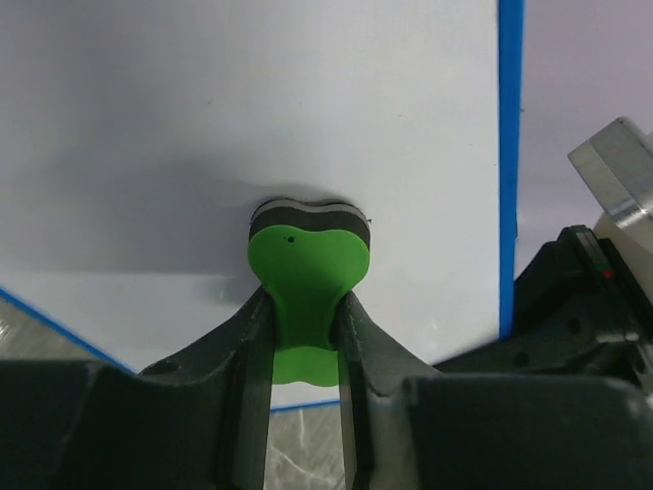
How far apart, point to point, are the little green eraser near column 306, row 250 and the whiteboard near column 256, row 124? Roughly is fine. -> Best guess: 40 millimetres.
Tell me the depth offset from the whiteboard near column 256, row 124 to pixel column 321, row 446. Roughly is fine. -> Roughly 298 millimetres farther from the camera.
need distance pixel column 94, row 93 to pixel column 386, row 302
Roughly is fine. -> Around 133 millimetres, point to point.
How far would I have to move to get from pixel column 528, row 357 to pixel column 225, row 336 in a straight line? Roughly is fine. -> approx 157 millimetres
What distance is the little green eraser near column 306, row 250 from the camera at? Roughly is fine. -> Looks like 122 millimetres.
